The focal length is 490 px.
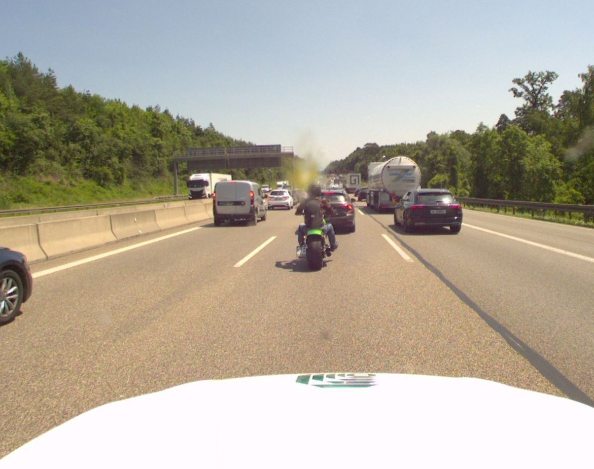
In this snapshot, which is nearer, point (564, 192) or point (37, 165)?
point (564, 192)

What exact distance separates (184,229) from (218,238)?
3.94 m

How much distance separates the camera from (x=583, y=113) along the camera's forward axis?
52322 mm

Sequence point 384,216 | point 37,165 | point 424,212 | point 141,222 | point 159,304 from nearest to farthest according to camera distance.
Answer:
point 159,304
point 424,212
point 141,222
point 384,216
point 37,165

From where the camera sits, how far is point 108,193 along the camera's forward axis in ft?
235

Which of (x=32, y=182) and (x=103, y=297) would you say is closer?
(x=103, y=297)

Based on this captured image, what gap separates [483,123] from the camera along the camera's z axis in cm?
6451

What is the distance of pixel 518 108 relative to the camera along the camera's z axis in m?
71.4

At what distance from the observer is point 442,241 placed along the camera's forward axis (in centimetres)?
1371

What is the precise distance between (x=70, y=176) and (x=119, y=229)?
2368 inches

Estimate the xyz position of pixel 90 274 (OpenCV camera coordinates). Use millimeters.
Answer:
(-3829, 702, 9593)

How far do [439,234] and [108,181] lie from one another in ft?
231

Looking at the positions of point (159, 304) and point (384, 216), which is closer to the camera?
point (159, 304)

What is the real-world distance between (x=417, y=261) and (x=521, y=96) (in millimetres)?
74115

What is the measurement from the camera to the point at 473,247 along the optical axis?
39.1 ft

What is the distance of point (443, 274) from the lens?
835 cm

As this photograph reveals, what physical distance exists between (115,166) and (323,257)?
233ft

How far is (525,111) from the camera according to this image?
72358 mm

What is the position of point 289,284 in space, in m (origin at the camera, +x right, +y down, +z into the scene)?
(-0.09, 0.76, 7.88)

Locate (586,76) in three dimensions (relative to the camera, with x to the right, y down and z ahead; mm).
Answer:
(33163, -17795, 52681)

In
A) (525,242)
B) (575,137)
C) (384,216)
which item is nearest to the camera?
(525,242)

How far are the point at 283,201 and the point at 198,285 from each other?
89.8ft

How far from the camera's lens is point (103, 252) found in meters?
12.9
